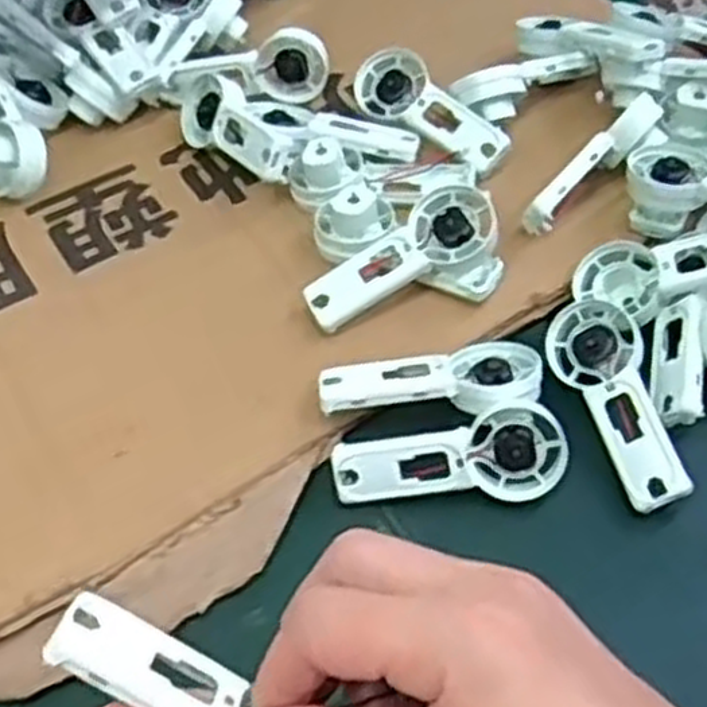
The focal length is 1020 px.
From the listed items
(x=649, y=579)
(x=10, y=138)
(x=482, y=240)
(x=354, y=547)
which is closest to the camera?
(x=354, y=547)

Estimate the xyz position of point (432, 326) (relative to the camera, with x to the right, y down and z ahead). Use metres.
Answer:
(0.037, -0.012, 0.465)

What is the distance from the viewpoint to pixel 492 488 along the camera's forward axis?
1.368 feet

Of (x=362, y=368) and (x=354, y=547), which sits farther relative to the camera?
(x=362, y=368)

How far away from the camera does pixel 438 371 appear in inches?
17.02

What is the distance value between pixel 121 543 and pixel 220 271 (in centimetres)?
14.6

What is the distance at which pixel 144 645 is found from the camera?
0.962 ft

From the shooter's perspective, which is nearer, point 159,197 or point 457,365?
point 457,365

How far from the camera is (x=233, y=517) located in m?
0.421

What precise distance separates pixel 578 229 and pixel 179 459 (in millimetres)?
216

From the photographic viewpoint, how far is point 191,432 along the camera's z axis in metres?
0.442

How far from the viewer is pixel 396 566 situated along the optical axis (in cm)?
28.6

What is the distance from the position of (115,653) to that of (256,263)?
246 mm

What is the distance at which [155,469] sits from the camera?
1.415ft

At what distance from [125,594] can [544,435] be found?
17.6cm

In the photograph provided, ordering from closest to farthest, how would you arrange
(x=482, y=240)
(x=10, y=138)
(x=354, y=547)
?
(x=354, y=547) → (x=482, y=240) → (x=10, y=138)

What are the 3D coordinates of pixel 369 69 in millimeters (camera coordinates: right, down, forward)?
(9, -153, 541)

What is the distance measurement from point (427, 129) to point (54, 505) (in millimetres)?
258

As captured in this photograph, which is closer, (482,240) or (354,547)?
(354,547)

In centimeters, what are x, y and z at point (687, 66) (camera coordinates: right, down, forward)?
(16.7, -14.3, 49.5)

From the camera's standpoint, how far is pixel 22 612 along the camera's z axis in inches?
15.59

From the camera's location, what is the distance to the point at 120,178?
546mm

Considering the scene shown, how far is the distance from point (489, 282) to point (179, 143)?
20.1 centimetres
